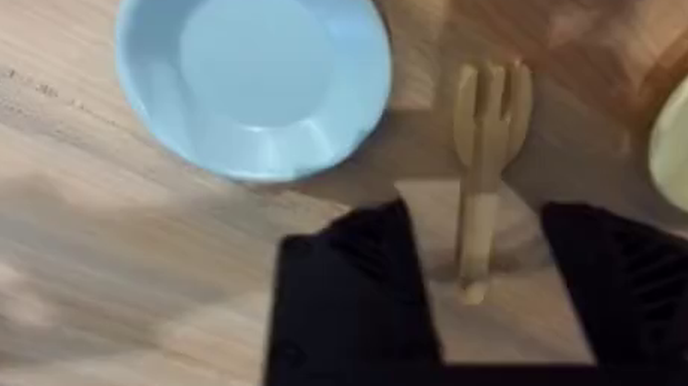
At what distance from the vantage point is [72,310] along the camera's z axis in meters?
0.24

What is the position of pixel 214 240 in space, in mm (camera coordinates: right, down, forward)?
(-51, 19, 217)

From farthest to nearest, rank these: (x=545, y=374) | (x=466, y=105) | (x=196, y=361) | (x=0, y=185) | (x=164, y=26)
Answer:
(x=196, y=361) → (x=0, y=185) → (x=466, y=105) → (x=164, y=26) → (x=545, y=374)

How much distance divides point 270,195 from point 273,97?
0.145 ft

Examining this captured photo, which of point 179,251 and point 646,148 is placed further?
point 179,251

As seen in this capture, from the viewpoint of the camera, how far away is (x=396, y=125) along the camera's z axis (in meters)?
0.18

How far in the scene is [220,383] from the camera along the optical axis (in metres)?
0.28

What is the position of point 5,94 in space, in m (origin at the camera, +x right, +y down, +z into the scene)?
(-0.108, -0.031, 0.174)

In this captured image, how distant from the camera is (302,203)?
20.5 cm

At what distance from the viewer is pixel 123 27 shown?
14.9 centimetres

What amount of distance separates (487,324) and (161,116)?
0.17 m

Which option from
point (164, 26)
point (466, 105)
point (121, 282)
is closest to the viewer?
point (164, 26)

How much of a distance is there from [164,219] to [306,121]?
0.07m

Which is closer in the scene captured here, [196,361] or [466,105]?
[466,105]

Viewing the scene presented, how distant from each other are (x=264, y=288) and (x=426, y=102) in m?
0.11

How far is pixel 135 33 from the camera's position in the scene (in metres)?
0.15

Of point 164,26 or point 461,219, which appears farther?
point 461,219

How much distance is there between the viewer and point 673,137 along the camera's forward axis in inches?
7.02

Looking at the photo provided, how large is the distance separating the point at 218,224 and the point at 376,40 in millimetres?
99

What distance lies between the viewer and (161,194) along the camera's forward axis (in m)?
0.20

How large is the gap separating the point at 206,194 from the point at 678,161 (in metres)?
0.17

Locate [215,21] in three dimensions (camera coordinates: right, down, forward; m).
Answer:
(-0.037, -0.049, 0.156)

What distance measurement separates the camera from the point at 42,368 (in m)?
0.27
